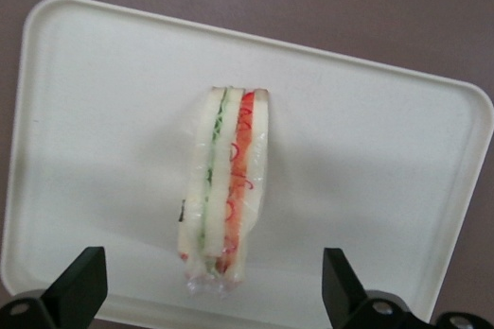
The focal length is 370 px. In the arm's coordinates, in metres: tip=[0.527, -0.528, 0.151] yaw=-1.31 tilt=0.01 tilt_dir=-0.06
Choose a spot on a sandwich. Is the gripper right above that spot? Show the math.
Sandwich: pixel (225, 178)
Going straight down, the gripper lands at: (224, 205)
Error right in the picture ~ 0.001 m
Error up in the picture ~ 0.015 m
Picture right, in the arm's axes = (cos(yaw), sin(yaw)) = (cos(-1.31), sin(-1.31)) = (0.258, -0.966)
Picture up, in the arm's axes = (-sin(yaw), cos(yaw)) = (0.966, 0.258)
Move = error right * picture right + error up * picture up = 0.001 * (0.258, -0.966) + 0.015 * (0.966, 0.258) = (0.015, 0.003) m
Goal = tip + move = (0.527, -0.528) + (0.015, 0.003) = (0.542, -0.525) m
Length of the move = sqrt(0.015**2 + 0.003**2) = 0.015 m
Lined up (within 0.02 m)? 0.015 < 0.02, so yes
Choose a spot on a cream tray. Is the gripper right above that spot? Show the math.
Cream tray: pixel (111, 112)
Going straight down, the gripper lands at: (224, 205)
Error right in the picture ~ -0.096 m
Error up in the picture ~ 0.051 m
Picture right, in the arm's axes = (cos(yaw), sin(yaw)) = (cos(-1.31), sin(-1.31)) = (0.258, -0.966)
Picture up, in the arm's axes = (-sin(yaw), cos(yaw)) = (0.966, 0.258)
Move = error right * picture right + error up * picture up = -0.096 * (0.258, -0.966) + 0.051 * (0.966, 0.258) = (0.024, 0.106) m
Goal = tip + move = (0.527, -0.528) + (0.024, 0.106) = (0.551, -0.422) m
Length of the move = sqrt(0.024**2 + 0.106**2) = 0.109 m
Lined up (within 0.02 m)? 0.109 >= 0.02, so no
